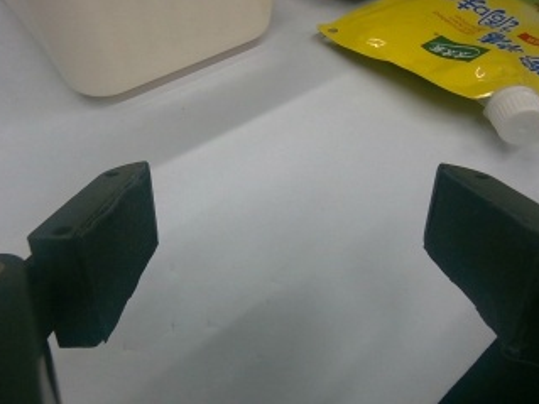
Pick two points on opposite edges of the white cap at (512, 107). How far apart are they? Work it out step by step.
Actual size: about 2.7 cm
Edges: (500, 90), (535, 138)
Size in pixels = sqrt((535 - 500)^2 + (138 - 90)^2) = 59 px
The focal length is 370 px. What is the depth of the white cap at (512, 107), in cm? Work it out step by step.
Depth = focal length * actual size / size in pixels = 370 * 2.7 / 59 = 16.9 cm
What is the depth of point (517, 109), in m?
0.16
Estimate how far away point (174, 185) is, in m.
0.16
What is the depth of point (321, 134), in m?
0.18
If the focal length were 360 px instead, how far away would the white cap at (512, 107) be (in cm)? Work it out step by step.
Depth = focal length * actual size / size in pixels = 360 * 2.7 / 59 = 16.5 cm
